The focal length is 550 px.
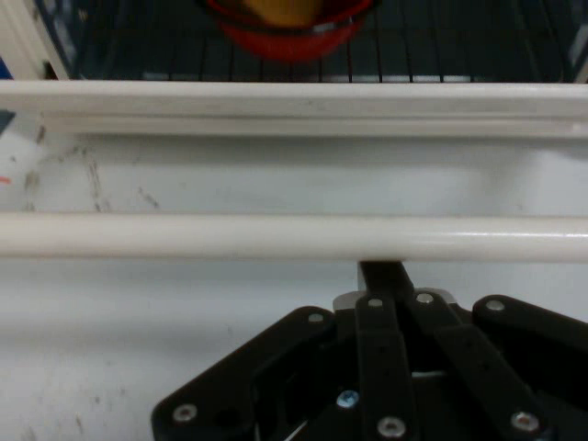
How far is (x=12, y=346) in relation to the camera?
33.6cm

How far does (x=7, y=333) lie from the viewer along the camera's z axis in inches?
13.36
